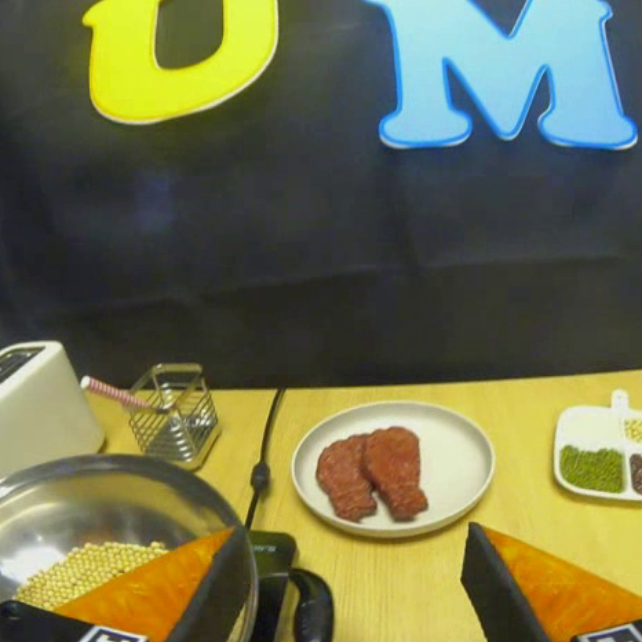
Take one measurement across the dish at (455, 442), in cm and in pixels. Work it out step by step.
Real size ≈ 20.5 cm
Edges: (292, 469), (493, 469)
Size in the image = 493 - 292 = 201 px
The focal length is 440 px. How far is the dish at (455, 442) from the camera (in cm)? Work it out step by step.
Depth = focal length × real size / size in the image = 440 × 20.5 / 201 = 44.9 cm
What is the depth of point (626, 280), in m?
0.55
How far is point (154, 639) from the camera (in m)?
0.07
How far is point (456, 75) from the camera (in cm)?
44.7
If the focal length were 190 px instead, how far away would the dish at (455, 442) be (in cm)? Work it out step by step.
Depth = focal length × real size / size in the image = 190 × 20.5 / 201 = 19.4 cm
